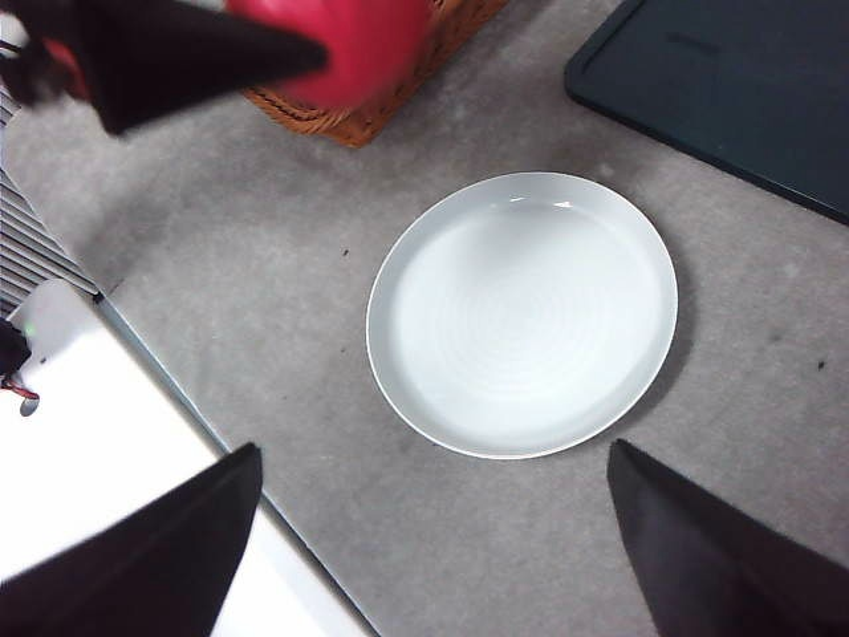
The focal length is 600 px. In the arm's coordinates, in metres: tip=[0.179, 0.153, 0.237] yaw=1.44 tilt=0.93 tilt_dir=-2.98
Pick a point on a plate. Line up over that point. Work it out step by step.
Plate: at (520, 312)
Where the gripper would land: (587, 574)
Gap right in the picture ≈ -0.021 m
Gap up in the picture ≈ 0.147 m
Picture right, in the arm's axes = (cos(yaw), sin(yaw)) = (cos(1.44), sin(1.44)) = (0.130, 0.991)
Picture up, in the arm's axes = (-sin(yaw), cos(yaw)) = (-0.991, 0.130)
Move = gap right × picture right + gap up × picture up = -0.021 × (0.130, 0.991) + 0.147 × (-0.991, 0.130) = (-0.148, -0.002) m
Goal = tip + move = (0.179, 0.153) + (-0.148, -0.002) = (0.031, 0.151) m
Distance to move = √((-0.148)² + (-0.002)²) = 0.148 m
Lined up to begin with (within 0.02 m)? 0.148 ≥ 0.02, so no
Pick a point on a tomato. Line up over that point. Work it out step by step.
Tomato: at (348, 45)
Where the gripper would land: (587, 574)
Gap right in the picture ≈ -0.044 m
Gap up in the picture ≈ 0.170 m
Picture right, in the arm's axes = (cos(yaw), sin(yaw)) = (cos(1.44), sin(1.44)) = (0.130, 0.991)
Picture up, in the arm's axes = (-sin(yaw), cos(yaw)) = (-0.991, 0.130)
Move = gap right × picture right + gap up × picture up = -0.044 × (0.130, 0.991) + 0.170 × (-0.991, 0.130) = (-0.174, -0.022) m
Goal = tip + move = (0.179, 0.153) + (-0.174, -0.022) = (0.005, 0.131) m
Distance to move = √((-0.174)² + (-0.022)²) = 0.175 m
Lined up to begin with (within 0.02 m)? 0.175 ≥ 0.02, so no
